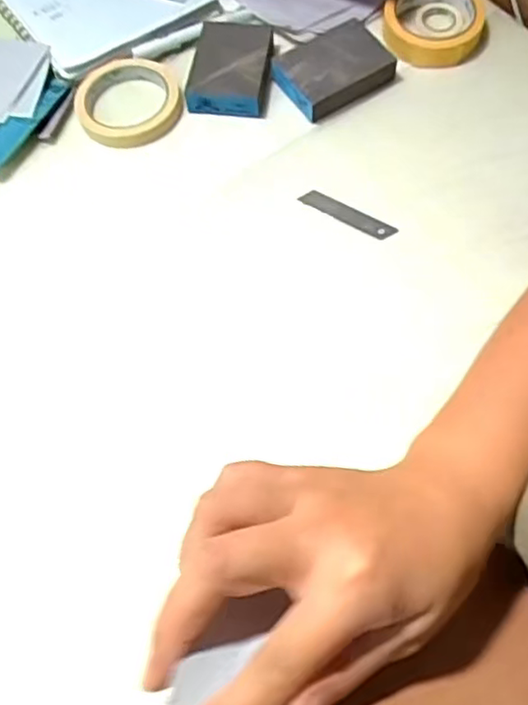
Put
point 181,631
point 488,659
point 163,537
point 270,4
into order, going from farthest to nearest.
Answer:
point 270,4, point 163,537, point 488,659, point 181,631

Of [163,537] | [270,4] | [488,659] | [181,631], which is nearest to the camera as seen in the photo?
[181,631]

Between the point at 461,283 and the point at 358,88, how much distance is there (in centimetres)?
21.1

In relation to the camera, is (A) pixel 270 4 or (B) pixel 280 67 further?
(A) pixel 270 4

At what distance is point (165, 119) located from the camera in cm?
60.6

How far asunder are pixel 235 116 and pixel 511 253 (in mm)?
287

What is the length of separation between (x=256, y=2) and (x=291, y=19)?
49mm

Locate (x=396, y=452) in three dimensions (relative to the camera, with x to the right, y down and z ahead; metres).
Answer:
(0.118, 0.088, 0.564)

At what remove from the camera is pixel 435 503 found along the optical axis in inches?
9.61

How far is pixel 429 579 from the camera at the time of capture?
0.23 meters

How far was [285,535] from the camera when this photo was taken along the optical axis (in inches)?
8.87

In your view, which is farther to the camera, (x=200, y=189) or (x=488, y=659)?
(x=200, y=189)

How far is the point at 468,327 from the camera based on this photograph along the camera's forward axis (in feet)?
1.79

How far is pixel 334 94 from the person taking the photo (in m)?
0.59

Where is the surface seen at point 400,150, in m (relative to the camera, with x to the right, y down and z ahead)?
(0.127, -0.187, 0.586)

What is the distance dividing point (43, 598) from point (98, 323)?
24.5 cm

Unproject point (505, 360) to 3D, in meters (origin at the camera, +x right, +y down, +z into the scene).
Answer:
(0.115, 0.004, 0.299)

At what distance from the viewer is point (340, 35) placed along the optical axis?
24.35 inches

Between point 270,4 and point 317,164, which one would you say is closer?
point 317,164

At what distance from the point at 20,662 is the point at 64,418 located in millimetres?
205

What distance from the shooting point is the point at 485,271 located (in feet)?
1.78

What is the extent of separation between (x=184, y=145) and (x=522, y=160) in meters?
0.32

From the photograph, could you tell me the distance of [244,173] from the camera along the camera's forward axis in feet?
1.93
